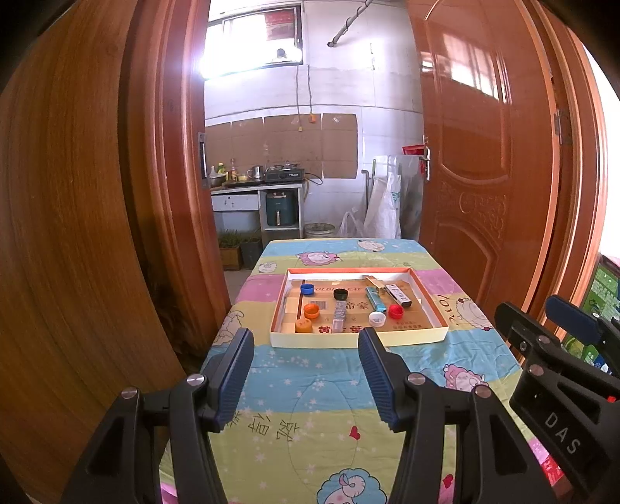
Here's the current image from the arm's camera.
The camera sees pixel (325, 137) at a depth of 202.9 centimetres.
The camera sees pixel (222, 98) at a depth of 185.2 centimetres.
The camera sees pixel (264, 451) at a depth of 21.1 centimetres.
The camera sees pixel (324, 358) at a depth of 35.1 centimetres.
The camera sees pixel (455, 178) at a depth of 82.4 centimetres.
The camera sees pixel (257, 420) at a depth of 25.1 centimetres.
